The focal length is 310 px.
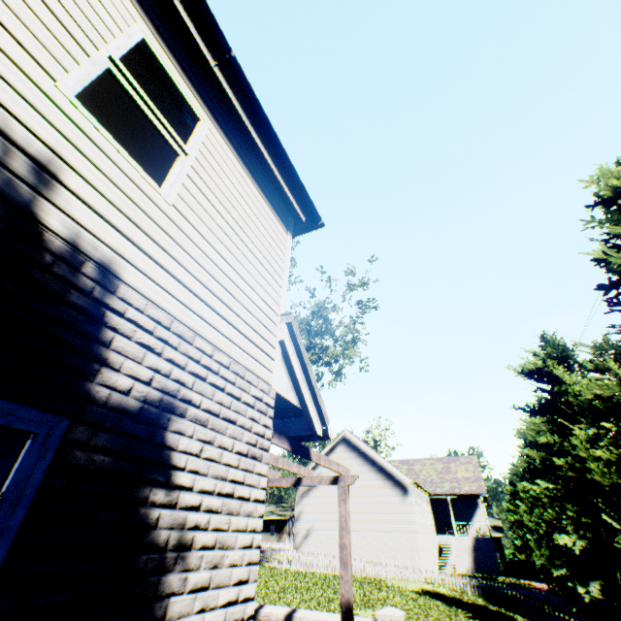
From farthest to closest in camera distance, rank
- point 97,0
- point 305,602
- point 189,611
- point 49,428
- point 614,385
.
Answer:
point 305,602 > point 614,385 > point 97,0 > point 189,611 > point 49,428

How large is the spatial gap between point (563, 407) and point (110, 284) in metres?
17.2

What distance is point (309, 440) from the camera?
4.61 metres

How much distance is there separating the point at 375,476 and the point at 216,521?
27416 mm

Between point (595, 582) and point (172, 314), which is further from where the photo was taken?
point (595, 582)

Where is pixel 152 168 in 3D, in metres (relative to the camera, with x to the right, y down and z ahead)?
(-2.50, -2.25, 4.92)

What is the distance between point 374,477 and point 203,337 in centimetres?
2786

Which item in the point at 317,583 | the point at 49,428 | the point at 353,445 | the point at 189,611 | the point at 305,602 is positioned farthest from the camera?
the point at 353,445

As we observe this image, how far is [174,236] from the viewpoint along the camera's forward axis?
2785 mm

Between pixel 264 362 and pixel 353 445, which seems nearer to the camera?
pixel 264 362

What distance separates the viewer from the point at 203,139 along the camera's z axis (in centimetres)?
355

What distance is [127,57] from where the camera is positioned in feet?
12.4

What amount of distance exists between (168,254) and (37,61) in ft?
4.66

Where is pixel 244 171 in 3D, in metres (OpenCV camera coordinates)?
(-0.93, -1.94, 4.33)

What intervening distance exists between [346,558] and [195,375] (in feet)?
14.9

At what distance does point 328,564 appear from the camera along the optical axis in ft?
79.5

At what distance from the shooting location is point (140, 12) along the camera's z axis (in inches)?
121

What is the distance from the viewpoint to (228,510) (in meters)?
2.62

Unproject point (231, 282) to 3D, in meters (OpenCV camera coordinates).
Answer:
(-0.87, -0.31, 3.43)

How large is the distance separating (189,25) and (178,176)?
79.5 inches

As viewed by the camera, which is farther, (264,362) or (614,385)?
(614,385)

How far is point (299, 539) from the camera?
85.4 ft

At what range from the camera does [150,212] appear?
2598 millimetres
